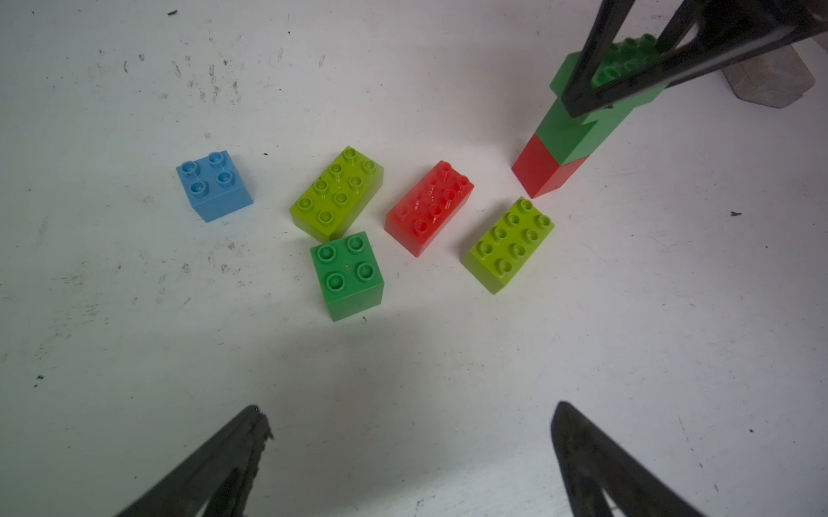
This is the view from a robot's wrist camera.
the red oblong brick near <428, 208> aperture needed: 3.2 centimeters
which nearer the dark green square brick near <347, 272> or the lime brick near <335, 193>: the dark green square brick
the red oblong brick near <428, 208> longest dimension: 6.7 centimeters
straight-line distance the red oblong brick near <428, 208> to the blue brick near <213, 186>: 13.7 centimeters
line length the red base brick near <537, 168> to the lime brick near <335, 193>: 15.3 centimeters
